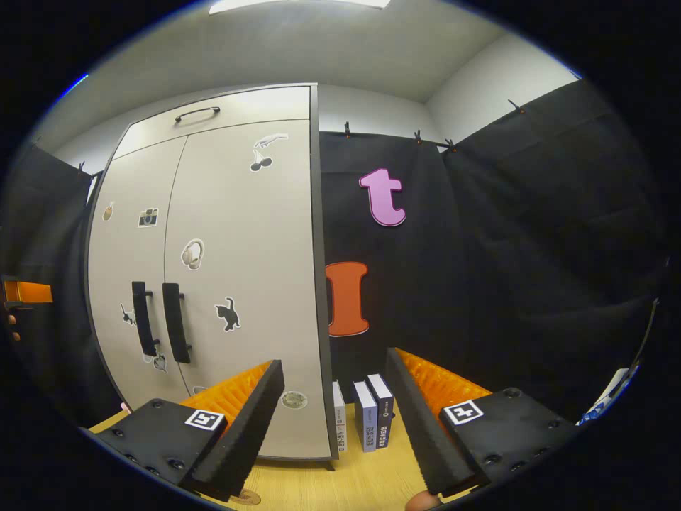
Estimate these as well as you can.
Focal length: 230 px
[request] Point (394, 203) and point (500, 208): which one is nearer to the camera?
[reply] Point (500, 208).
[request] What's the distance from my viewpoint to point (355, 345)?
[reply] Roughly 1.001 metres.
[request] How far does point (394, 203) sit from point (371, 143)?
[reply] Roughly 0.476 metres.
